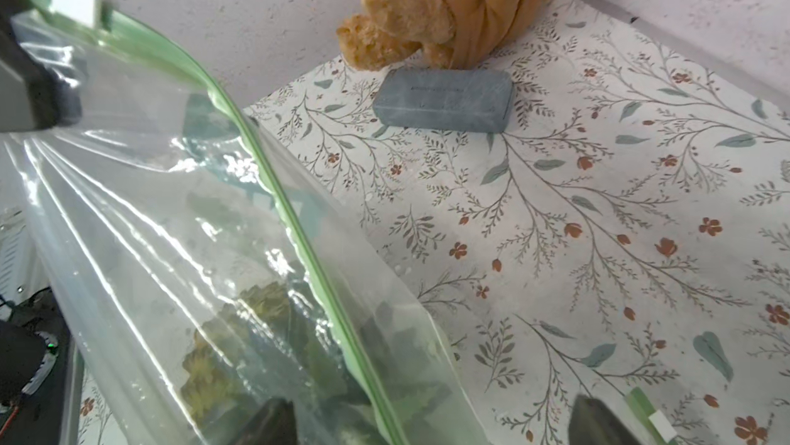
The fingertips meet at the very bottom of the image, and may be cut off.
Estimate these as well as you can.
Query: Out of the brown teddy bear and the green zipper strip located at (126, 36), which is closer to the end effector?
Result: The green zipper strip is closer.
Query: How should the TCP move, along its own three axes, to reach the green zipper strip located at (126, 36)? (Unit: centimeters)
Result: You'd move 8.3 centimetres to the left, 7.1 centimetres up and 5.4 centimetres forward.
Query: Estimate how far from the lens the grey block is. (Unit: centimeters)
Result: Approximately 49.0 centimetres.
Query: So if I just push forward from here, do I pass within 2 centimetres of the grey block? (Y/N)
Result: N
